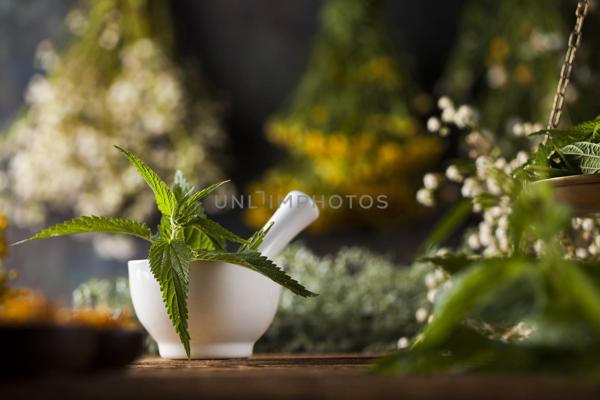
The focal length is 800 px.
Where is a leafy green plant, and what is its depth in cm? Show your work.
Location: (180, 241)
Endpoints: (44, 229), (315, 294)
Apparent span = √((315 − 44)² + (294 − 229)²) = 279 px
Actual span ≈ 17.5 cm
Depth = focal length × actual span ÷ apparent span = 800 × 17.5 ÷ 279 = 50.2 cm
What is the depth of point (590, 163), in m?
0.476
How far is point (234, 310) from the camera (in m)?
0.517
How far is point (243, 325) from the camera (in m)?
0.523
